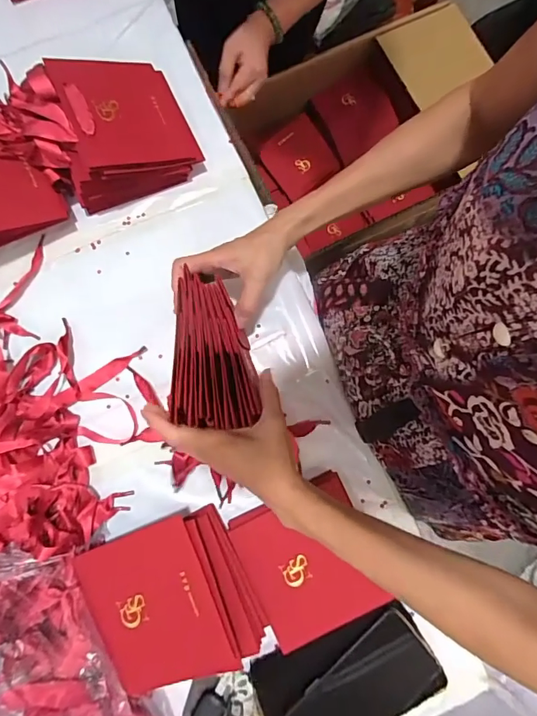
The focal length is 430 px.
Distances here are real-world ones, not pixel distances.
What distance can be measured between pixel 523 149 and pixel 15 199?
50.8cm

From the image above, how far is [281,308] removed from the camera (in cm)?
56.1

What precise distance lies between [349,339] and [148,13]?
546 mm

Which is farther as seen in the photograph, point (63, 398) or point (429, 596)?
point (63, 398)

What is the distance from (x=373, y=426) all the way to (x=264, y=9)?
0.62m

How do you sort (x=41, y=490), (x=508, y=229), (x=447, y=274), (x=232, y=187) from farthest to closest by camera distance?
1. (x=232, y=187)
2. (x=41, y=490)
3. (x=447, y=274)
4. (x=508, y=229)

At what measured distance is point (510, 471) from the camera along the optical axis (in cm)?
27.3

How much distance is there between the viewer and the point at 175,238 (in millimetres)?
561

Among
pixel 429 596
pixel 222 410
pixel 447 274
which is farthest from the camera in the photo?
pixel 222 410

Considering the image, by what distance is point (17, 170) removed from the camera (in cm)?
48.7

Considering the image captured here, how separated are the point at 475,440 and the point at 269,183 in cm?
78.1

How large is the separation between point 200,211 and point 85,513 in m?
0.40

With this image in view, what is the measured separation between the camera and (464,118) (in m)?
0.41

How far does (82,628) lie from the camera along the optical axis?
440 millimetres

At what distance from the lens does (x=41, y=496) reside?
19.19 inches

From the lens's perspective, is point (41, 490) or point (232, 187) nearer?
point (41, 490)

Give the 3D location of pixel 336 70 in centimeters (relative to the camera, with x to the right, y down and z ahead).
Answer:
(13.4, -57.9, 84.4)

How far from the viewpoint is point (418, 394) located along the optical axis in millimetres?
334

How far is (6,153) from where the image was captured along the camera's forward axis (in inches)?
18.75

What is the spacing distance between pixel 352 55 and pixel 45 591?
996 mm

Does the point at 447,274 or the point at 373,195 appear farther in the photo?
the point at 373,195

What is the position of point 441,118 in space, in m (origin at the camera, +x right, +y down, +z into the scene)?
(0.162, -0.228, 0.410)

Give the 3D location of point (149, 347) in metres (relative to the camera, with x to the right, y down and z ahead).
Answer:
(-0.154, -0.016, 0.543)
